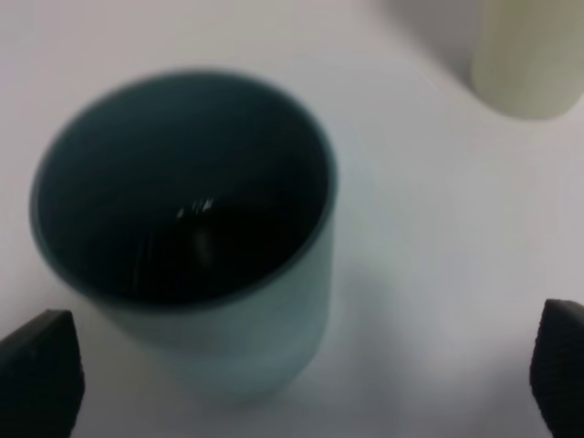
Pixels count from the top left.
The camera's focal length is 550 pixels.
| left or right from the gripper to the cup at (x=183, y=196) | left |
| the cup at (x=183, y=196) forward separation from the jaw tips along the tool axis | 8.7 cm |
